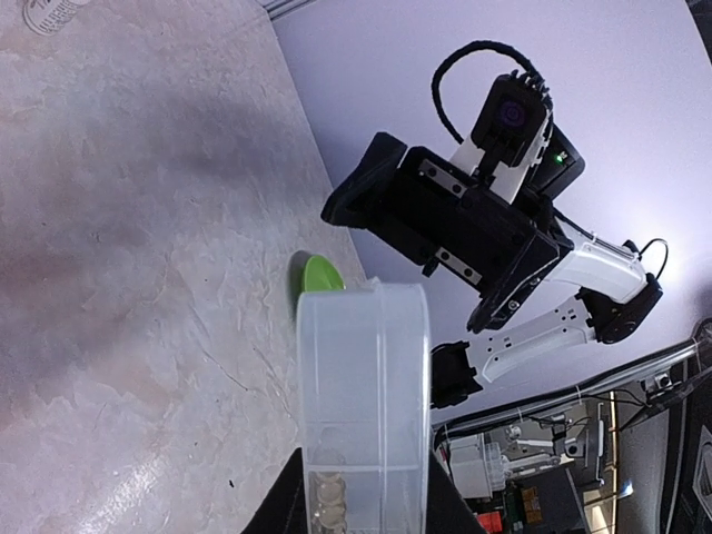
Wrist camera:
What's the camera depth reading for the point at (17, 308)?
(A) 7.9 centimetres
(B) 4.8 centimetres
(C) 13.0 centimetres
C
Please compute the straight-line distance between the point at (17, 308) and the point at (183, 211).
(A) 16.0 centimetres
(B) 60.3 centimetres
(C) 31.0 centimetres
A
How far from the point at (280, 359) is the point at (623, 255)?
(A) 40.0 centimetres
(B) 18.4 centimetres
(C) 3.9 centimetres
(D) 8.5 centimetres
A
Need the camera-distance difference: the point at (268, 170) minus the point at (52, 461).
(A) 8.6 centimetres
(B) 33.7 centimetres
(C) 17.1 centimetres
B
